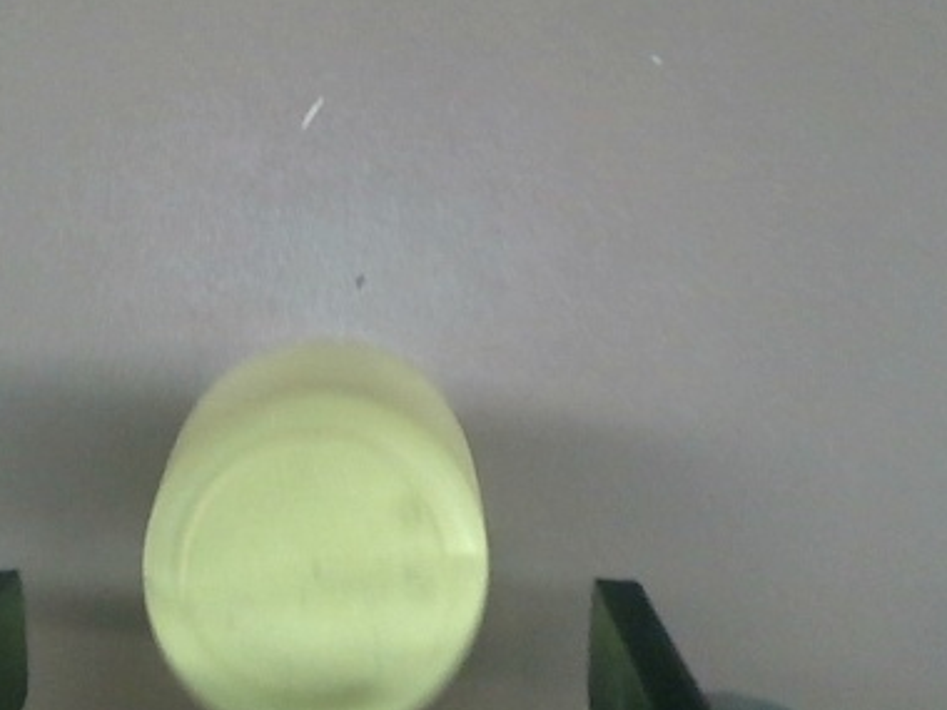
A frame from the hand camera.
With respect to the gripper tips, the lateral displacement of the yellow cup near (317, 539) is 0.1 cm to the right.
